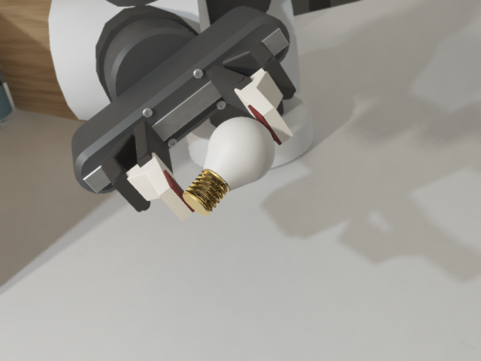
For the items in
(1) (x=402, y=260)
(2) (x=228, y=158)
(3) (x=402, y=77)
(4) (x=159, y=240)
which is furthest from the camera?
(3) (x=402, y=77)

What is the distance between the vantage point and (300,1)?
435.0 cm

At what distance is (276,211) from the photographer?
18.79 inches

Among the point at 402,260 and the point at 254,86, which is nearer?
the point at 254,86

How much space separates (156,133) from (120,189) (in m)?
0.049

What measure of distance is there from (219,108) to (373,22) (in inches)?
27.25

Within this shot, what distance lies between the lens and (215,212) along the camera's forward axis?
19.28 inches

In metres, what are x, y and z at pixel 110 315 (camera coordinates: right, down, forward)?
(-0.092, 0.095, 0.393)

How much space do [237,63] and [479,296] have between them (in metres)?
0.218

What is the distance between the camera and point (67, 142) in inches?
26.32

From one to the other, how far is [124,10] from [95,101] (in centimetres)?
7.2

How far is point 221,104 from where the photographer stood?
1.013ft

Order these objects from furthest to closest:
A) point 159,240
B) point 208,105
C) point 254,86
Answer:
point 159,240
point 208,105
point 254,86

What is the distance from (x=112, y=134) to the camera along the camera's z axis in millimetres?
299

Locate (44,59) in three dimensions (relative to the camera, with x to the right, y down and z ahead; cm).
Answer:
(-24.6, -15.2, 70.0)

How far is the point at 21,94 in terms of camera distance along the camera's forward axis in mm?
770

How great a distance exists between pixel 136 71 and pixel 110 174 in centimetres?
9.3

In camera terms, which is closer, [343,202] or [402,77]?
[343,202]

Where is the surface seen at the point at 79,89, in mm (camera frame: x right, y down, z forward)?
(-119, -67, 413)

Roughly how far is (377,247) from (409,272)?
3.5cm

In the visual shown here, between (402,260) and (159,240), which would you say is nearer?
(402,260)

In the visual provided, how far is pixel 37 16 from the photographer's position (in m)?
0.667

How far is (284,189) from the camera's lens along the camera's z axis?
50.6cm
